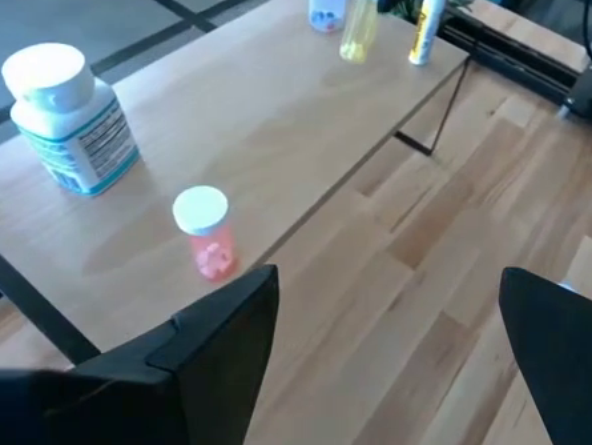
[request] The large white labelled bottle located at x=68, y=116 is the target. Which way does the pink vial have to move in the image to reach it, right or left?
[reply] left
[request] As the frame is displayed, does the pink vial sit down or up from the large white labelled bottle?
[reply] down
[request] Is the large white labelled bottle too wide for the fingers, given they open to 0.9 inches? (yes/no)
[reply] Yes
